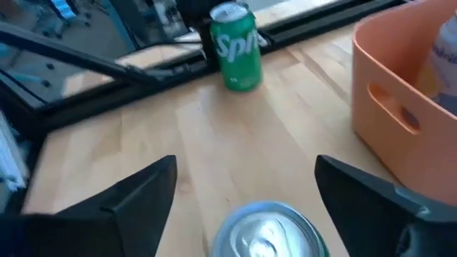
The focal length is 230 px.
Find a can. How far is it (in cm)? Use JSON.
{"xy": [233, 29], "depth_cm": 30.7}
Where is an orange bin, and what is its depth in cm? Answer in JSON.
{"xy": [415, 149], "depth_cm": 19.4}
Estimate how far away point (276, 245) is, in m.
0.12
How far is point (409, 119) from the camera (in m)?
0.20
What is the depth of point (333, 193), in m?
0.10
